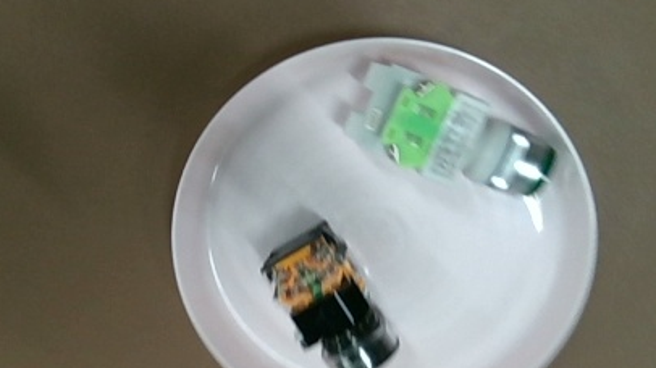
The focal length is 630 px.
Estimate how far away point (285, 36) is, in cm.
27.5
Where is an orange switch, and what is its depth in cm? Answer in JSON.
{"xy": [328, 299], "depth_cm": 27.5}
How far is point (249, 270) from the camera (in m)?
0.307
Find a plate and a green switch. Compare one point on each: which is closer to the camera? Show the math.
Plate: at (248, 197), depth ≈ 29.6 cm
Green switch: at (441, 133), depth ≈ 24.7 cm
Depths: 24.7 < 29.6
Answer: green switch
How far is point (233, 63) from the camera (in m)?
0.282
